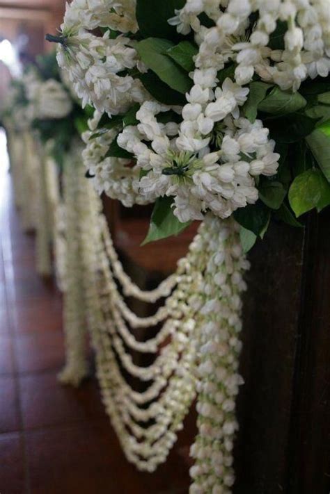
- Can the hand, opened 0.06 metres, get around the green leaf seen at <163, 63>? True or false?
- True
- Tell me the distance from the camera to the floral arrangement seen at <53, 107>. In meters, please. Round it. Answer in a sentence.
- Measured from the camera, the floral arrangement seen at <53, 107> is 2.1 metres away.
